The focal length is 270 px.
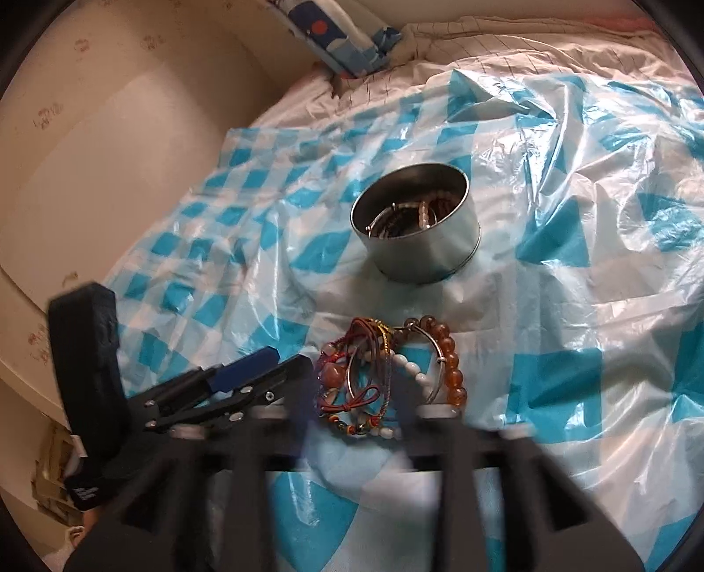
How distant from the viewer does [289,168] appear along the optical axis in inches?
20.52

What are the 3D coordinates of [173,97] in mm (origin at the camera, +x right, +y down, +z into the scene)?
(-666, -732, 625)

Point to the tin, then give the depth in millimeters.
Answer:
(422, 255), 179 millimeters

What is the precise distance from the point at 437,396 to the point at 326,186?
1.135 ft

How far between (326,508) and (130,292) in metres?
0.506

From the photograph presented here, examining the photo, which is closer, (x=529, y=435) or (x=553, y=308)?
(x=529, y=435)

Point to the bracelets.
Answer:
[378,378]

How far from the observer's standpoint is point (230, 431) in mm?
66

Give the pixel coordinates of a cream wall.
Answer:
(110, 154)

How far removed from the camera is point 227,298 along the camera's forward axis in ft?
1.149

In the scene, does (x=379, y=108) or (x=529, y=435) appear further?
(x=379, y=108)

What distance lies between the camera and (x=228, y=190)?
53.6 centimetres

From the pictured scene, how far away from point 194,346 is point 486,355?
0.339m

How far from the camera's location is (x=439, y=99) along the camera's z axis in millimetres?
365

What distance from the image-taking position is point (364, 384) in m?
0.174

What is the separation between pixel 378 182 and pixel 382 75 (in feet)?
2.328

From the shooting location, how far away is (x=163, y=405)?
133 millimetres

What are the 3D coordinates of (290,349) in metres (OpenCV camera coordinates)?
(-0.055, 0.047, 0.229)

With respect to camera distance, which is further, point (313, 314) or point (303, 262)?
point (303, 262)

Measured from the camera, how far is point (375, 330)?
0.176 metres
